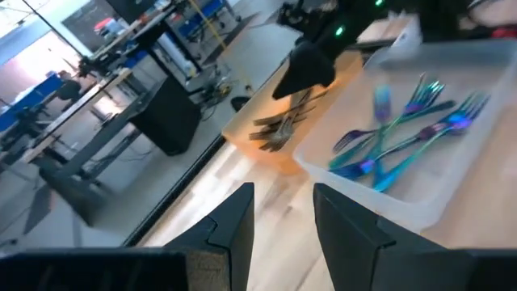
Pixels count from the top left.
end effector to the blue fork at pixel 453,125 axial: 23.3 centimetres
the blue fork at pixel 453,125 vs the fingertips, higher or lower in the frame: Higher
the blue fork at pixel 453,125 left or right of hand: Right
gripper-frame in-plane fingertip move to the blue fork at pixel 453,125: 24.1 centimetres to the right and 3.3 centimetres down
